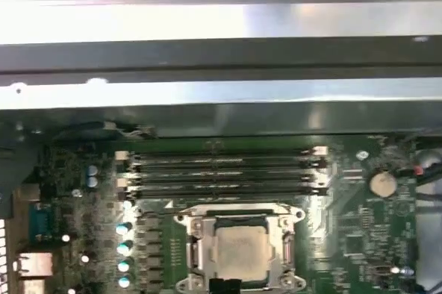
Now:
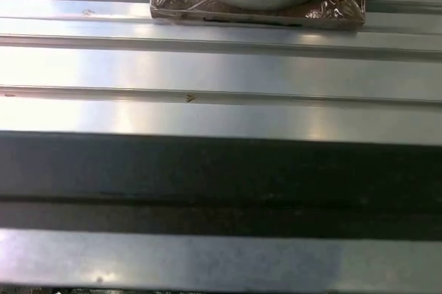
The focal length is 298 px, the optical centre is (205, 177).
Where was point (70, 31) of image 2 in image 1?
out of view
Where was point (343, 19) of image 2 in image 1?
out of view
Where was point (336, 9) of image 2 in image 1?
out of view
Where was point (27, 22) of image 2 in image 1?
out of view
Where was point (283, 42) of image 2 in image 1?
out of view
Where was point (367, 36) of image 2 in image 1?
out of view
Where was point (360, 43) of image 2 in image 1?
out of view
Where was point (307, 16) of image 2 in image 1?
out of view
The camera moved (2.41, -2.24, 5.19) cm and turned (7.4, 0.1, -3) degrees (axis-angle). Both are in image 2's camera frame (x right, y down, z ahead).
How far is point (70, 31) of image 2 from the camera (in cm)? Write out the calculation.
Same point in image 1: out of view, so can't triangulate
Depth ≈ 22.1 cm
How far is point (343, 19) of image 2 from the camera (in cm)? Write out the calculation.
Same point in image 1: out of view, so can't triangulate
Depth ≈ 21.3 cm
